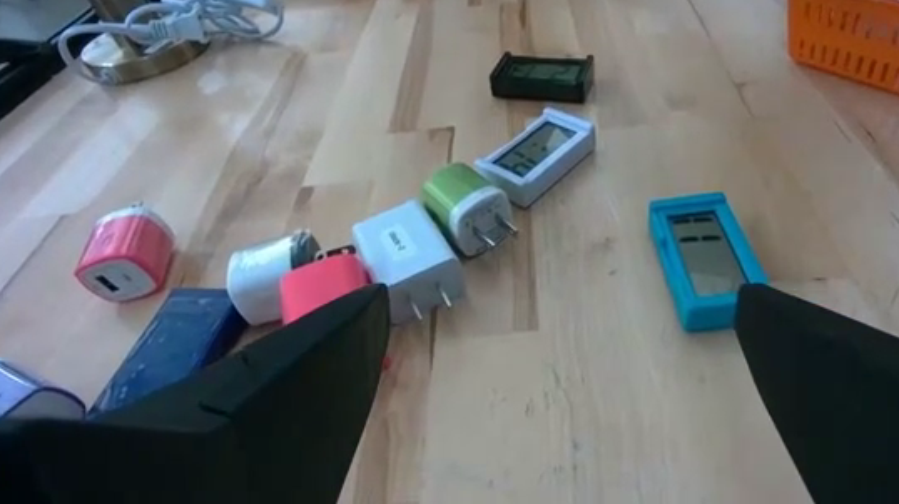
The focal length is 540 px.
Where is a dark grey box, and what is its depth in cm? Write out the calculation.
Position in the image: (543, 74)
Edges: (490, 75), (592, 79)
Apparent size = sqrt((592 - 490)**2 + (79 - 75)**2) = 102 px
Actual size ~ 6.5 cm
Depth = focal length * actual size / apparent size = 540 * 6.5 / 102 = 34.4 cm
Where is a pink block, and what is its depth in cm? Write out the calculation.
Position in the image: (114, 251)
Edges: (108, 301), (149, 209)
Apparent size = sqrt((149 - 108)**2 + (301 - 209)**2) = 101 px
Actual size ~ 4.6 cm
Depth = focal length * actual size / apparent size = 540 * 4.6 / 101 = 24.6 cm
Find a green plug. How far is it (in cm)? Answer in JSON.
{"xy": [463, 211], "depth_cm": 23.7}
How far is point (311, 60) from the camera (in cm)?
42.7
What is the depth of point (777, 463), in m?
0.172
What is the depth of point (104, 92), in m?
0.427
